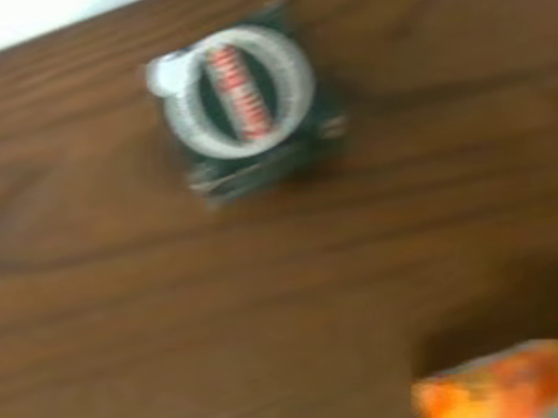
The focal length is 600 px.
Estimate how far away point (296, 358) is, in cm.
24.0
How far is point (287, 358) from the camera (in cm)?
24.0
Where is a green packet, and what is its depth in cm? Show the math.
Position in the image: (250, 112)
Opposite edges: (213, 35), (279, 178)
Size in pixels = √((279 - 213)² + (178 - 35)²) = 157 px
Actual size ≈ 6.5 cm
Depth = focal length · actual size / size in pixels = 600 · 6.5 / 157 = 24.8 cm
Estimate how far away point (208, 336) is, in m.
0.245
